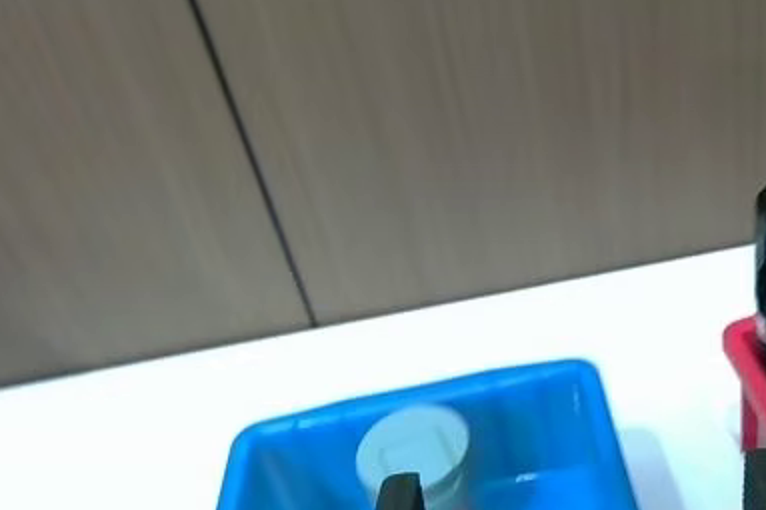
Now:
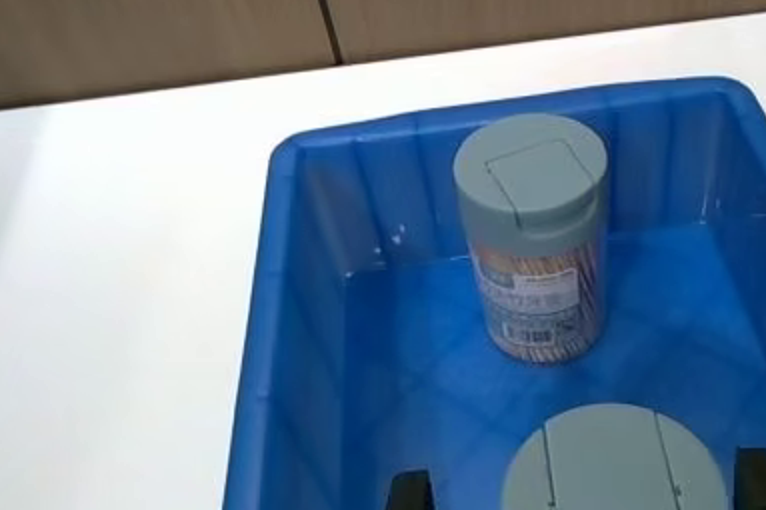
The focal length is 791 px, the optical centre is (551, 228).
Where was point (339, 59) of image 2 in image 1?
[313, 322]
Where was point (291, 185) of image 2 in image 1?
[244, 463]
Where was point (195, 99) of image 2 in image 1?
[195, 364]
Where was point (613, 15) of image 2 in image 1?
[536, 275]
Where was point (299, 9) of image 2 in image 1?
[279, 288]
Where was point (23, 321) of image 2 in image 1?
out of view
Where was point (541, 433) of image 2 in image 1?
out of view
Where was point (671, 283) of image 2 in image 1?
out of view
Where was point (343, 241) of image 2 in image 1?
[292, 498]
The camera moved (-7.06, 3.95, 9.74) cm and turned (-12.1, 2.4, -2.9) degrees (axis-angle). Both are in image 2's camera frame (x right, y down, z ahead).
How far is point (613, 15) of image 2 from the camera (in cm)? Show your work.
Same point in image 1: (536, 275)
Lens distortion: small
Without the rotation = (536, 275) rotated by (12.1, -2.4, 2.9) degrees = (504, 105)
Shift in x = 504 − 613 = -109 px
Pixels from centre = 504 − 551 = -47 px
Depth = (focal length × move right − pixels from centre × move ahead) / shift = (791 × (-7.06) − (-47) × 9.74) / (-109) = (-5584.46 − (-457.78)) / (-109) = -5126.68 / (-109) = 47.0 cm
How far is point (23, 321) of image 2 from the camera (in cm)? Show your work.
Same point in image 1: out of view, so can't triangulate
Estimated depth ≈ 33.1 cm
